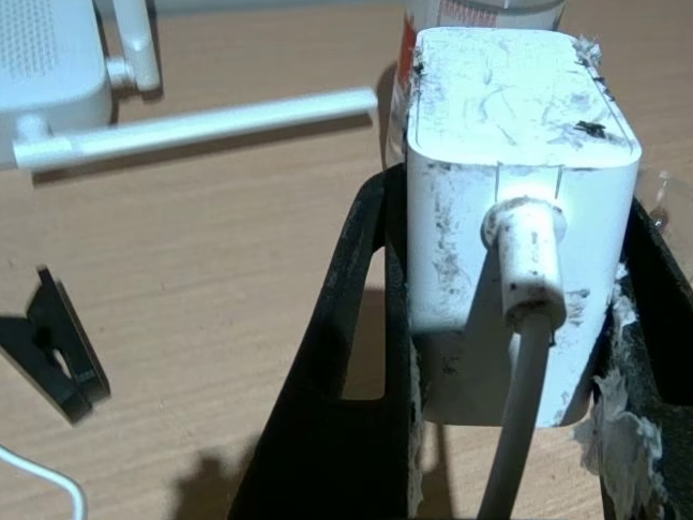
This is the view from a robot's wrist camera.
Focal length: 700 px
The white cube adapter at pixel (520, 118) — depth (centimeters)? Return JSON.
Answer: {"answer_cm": 9.0}
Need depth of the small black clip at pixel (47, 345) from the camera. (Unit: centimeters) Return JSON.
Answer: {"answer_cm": 26.6}
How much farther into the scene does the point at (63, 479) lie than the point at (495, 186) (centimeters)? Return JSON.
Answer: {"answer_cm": 16.3}
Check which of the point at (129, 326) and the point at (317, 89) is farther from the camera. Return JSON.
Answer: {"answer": "point at (317, 89)"}
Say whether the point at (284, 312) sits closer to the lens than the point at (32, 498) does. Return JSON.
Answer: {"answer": false}
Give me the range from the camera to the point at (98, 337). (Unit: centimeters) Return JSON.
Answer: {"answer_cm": 28.3}
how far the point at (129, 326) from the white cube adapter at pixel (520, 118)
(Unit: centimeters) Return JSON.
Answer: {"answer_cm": 22.7}
